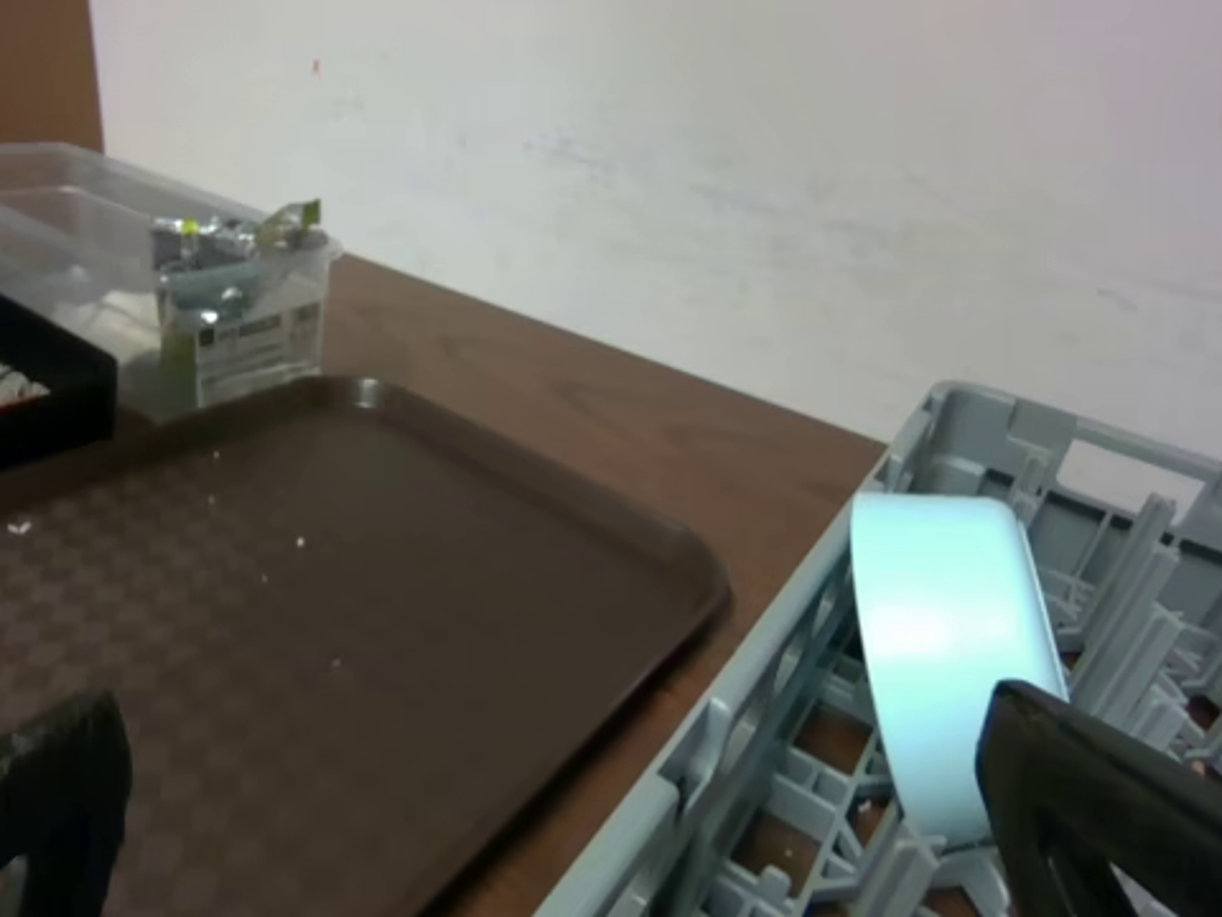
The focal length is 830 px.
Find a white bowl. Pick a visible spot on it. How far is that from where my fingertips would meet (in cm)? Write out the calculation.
Where the fingertips would meet: pixel (558, 757), depth: about 9.5 cm
White bowl: pixel (950, 597), depth: about 23.4 cm
Ahead = object depth - fingertip depth = 23.4 - 9.5 = 13.9 cm
Right of the fingertips: about 11.2 cm
Down from the fingertips: about 0.6 cm
Straight-line distance = sqrt(ahead^2 + right^2 + down^2) = sqrt(13.9^2 + 11.2^2 + 0.6^2) = 17.9 cm
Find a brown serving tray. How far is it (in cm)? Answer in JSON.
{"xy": [372, 610], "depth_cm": 36.7}
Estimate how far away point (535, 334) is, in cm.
69.7
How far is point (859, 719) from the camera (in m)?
0.34
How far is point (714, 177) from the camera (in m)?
0.61
